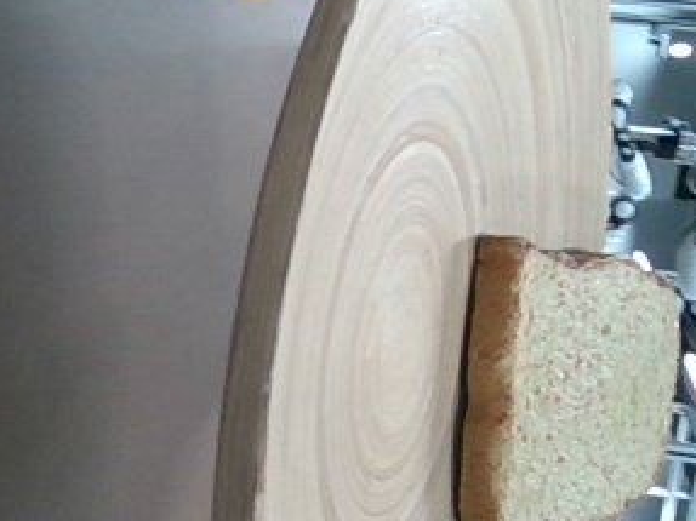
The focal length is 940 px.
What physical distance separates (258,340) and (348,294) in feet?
0.304

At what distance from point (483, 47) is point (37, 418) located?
0.198m

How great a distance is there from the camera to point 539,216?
1.141ft

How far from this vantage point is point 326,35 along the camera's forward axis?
0.157 meters

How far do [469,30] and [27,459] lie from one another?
207mm

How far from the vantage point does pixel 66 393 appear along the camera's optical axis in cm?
35.0

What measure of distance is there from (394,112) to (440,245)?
0.212 feet

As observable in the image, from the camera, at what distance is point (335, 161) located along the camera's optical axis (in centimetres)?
20.8

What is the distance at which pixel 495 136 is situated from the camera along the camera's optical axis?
30.4 centimetres

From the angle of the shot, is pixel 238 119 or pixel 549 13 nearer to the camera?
pixel 549 13

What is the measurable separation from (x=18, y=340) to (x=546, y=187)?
0.193m

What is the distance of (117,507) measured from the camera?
0.416m

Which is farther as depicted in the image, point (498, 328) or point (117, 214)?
point (117, 214)

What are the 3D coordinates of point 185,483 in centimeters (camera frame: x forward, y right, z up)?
(51.2, -9.0, -12.4)

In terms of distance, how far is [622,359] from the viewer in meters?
0.374

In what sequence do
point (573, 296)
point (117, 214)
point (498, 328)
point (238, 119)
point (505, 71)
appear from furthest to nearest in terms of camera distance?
point (238, 119) > point (117, 214) > point (573, 296) > point (498, 328) > point (505, 71)

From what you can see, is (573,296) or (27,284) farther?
(573,296)

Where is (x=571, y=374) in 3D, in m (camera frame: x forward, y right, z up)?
(0.349, 0.081, -0.042)

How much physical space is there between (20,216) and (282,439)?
0.493ft

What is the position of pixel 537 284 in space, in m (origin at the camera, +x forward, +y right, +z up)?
(0.327, 0.064, -0.009)

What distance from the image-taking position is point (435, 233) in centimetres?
28.5

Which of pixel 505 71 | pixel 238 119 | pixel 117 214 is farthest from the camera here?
pixel 238 119

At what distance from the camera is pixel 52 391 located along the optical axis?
1.108 ft
